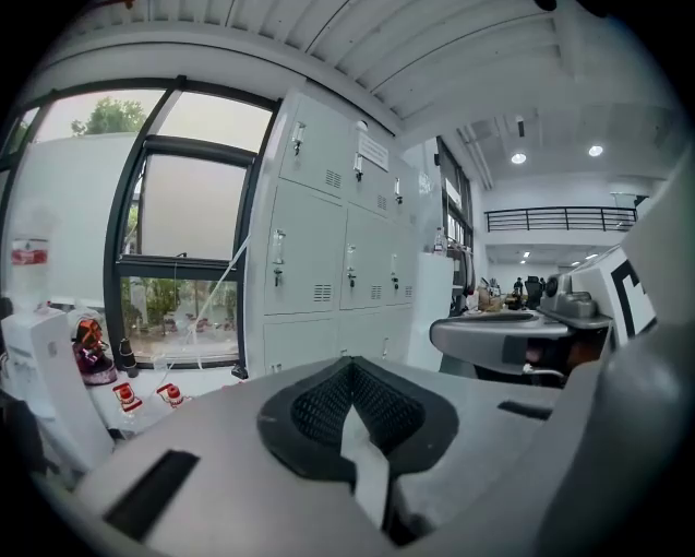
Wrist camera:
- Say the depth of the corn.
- No corn visible.
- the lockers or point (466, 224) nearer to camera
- The lockers.
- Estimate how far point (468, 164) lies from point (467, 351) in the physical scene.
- 640.8 cm.
